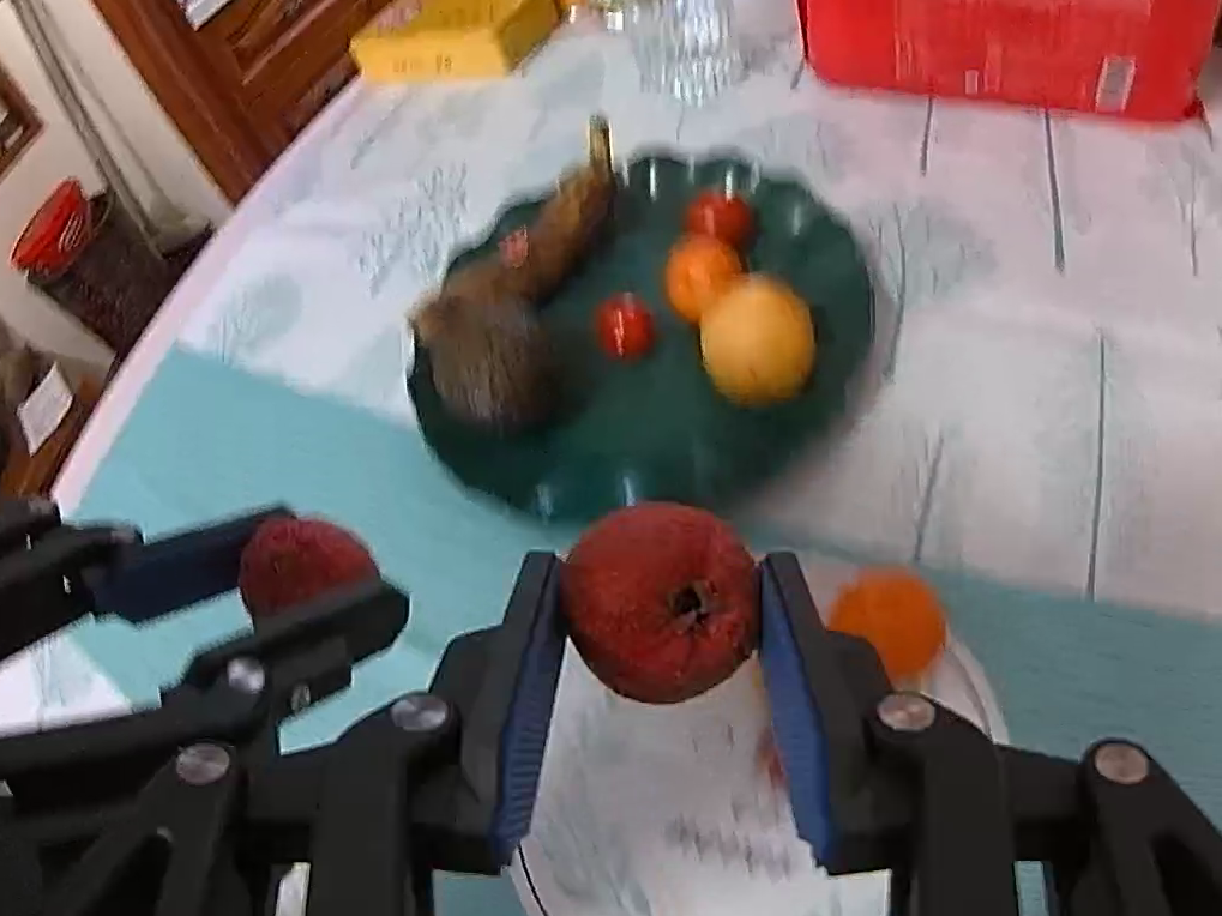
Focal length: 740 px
Is the list [the small red fruit at (658, 582), the small orange fruit at (892, 608)] already sorted by image x from largest to smallest, with x growing rightward?
no
Which way in the image would the small orange fruit at (892, 608) need to slide to cover the small red fruit at (658, 582), left or right?
left
Which direction should the small red fruit at (658, 582) be pushed, toward the camera or away from the camera, so it ends up the same distance from the lens as the small orange fruit at (892, 608)?
away from the camera
If someone wrongly assumed the small red fruit at (658, 582) and the small orange fruit at (892, 608) were equally far from the camera, would they underestimate or overestimate how big the small red fruit at (658, 582) is compared with the small orange fruit at (892, 608)?
overestimate
